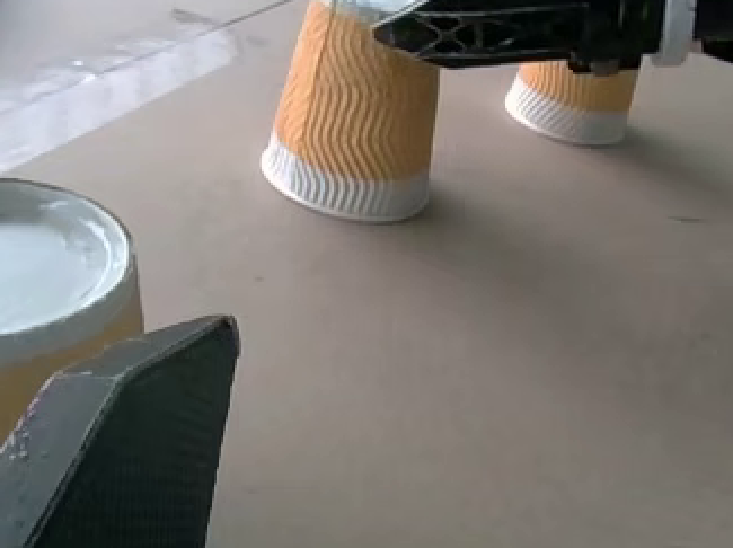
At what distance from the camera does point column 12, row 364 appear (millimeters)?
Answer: 148 millimeters
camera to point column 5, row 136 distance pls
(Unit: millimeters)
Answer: 357 millimeters
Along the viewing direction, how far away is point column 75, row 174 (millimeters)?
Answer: 344 millimeters
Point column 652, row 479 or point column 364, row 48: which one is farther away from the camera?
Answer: Point column 364, row 48
